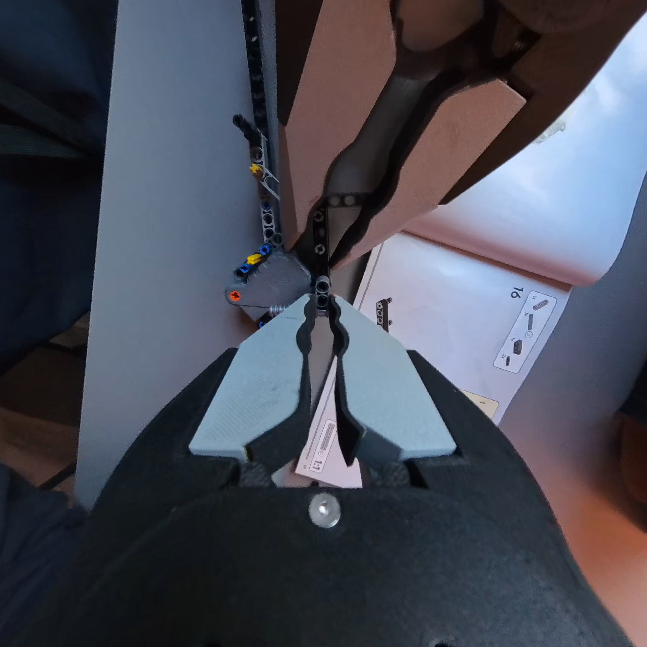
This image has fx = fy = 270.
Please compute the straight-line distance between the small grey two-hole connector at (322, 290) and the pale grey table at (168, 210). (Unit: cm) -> Roughly 12.8cm.
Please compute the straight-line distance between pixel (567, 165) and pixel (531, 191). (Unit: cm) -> Roughly 2.5cm.
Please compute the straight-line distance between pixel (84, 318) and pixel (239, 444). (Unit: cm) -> Roughly 35.9cm.
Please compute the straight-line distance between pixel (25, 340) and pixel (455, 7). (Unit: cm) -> Roughly 31.9cm.
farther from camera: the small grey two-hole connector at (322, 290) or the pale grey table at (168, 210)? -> The pale grey table.
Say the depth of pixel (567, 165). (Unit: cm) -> Roughly 15.2cm.
